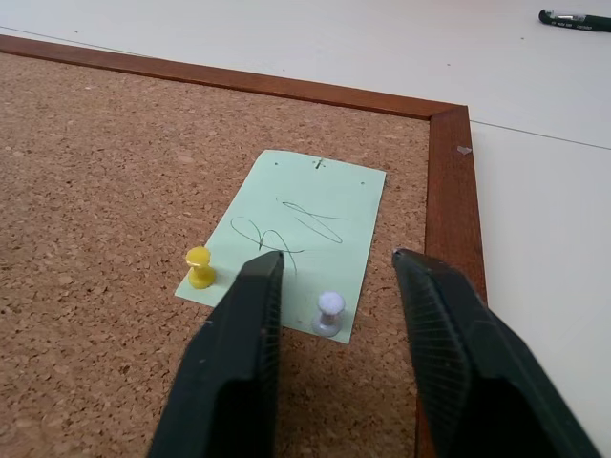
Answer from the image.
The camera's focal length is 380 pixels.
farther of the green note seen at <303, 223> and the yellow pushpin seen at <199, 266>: The green note.
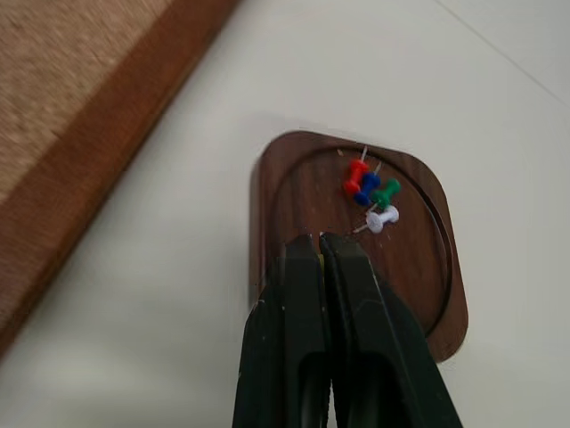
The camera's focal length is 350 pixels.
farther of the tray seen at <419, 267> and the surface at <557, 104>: The surface at <557, 104>.
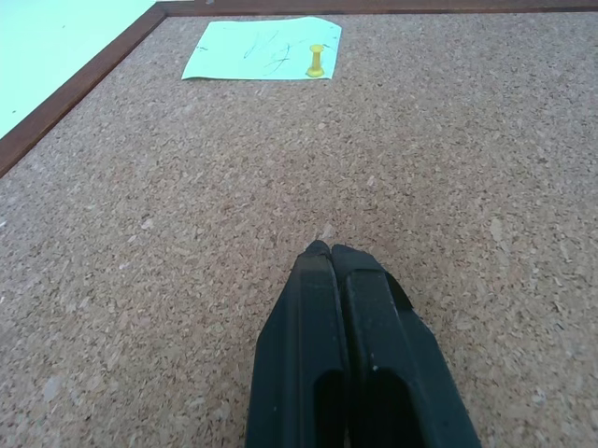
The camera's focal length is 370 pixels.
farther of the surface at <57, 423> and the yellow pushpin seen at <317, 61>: The yellow pushpin seen at <317, 61>.
